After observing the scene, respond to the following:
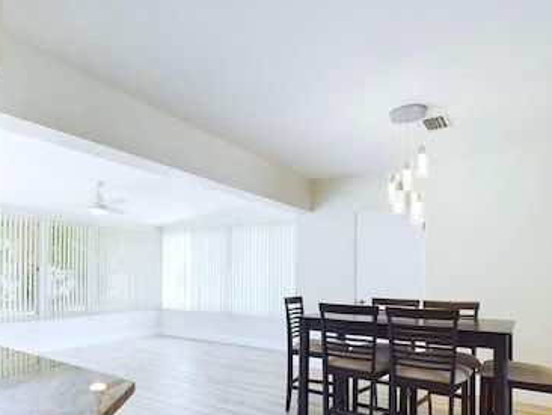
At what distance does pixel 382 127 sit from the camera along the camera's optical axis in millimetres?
3994

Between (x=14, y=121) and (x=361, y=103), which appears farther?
(x=361, y=103)

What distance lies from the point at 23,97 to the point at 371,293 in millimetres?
4362

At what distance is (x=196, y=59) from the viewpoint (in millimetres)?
2680

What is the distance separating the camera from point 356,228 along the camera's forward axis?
563cm

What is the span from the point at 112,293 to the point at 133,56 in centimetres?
588

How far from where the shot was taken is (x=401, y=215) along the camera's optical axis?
210 inches

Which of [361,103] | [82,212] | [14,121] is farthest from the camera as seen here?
[82,212]

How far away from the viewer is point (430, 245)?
16.4 ft

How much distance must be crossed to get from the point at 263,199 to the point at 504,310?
8.80 feet

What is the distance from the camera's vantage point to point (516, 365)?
122 inches

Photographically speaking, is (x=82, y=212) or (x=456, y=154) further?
(x=82, y=212)

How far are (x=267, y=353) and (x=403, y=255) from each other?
2615mm

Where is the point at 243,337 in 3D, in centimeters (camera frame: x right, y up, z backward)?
(-59, -228, -727)

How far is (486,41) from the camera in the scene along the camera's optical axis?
8.79ft

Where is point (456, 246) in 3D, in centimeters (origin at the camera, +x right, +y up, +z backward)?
(186, -45, -488)

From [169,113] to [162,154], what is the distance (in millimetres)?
337

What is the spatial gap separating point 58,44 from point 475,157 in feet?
13.5

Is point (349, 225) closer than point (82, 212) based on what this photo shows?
Yes

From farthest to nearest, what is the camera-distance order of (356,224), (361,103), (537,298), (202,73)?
(356,224), (537,298), (361,103), (202,73)

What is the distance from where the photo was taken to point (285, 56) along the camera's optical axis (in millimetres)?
2722

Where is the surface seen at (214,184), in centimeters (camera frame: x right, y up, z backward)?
(-61, 20, -412)

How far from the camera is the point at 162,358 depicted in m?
5.82
